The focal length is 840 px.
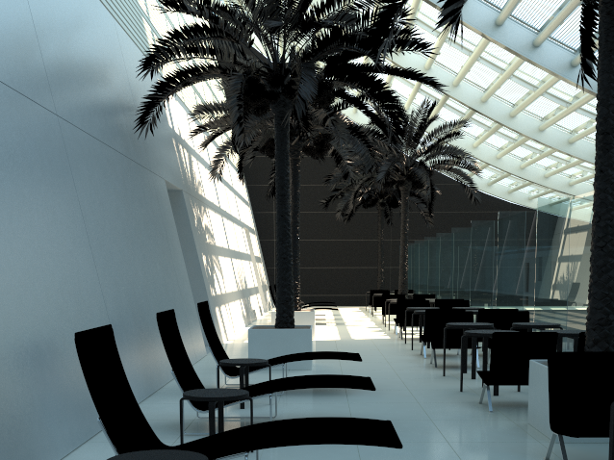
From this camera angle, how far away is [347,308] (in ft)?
118

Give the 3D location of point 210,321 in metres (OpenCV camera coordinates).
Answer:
(-1.27, 1.20, 10.99)

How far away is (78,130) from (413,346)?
9154mm

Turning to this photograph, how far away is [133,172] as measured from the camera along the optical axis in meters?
12.8

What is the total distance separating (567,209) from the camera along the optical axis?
513 inches

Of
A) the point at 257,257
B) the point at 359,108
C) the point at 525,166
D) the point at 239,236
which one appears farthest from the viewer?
the point at 257,257

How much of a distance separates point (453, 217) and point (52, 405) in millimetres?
32713

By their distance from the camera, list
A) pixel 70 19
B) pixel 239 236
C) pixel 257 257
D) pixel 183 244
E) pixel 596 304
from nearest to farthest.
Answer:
pixel 596 304 → pixel 70 19 → pixel 183 244 → pixel 239 236 → pixel 257 257

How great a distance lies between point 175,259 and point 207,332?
14.4 ft

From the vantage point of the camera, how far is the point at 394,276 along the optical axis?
38.2 meters

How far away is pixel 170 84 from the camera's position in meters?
13.4

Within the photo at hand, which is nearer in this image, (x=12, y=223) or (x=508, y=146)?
(x=12, y=223)

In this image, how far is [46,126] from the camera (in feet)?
29.1

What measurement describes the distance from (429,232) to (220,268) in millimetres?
18920

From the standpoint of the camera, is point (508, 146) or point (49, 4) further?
point (508, 146)

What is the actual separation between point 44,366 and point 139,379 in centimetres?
309

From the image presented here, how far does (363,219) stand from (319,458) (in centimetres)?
3185

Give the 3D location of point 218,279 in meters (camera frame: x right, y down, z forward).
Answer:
(-2.09, 1.18, 20.06)

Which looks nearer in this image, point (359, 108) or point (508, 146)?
point (359, 108)

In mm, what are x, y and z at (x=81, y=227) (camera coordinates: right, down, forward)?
(-2423, -15, 9162)

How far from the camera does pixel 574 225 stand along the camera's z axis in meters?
12.8

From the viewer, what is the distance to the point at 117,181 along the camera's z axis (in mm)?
11613

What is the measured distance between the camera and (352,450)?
6972 mm
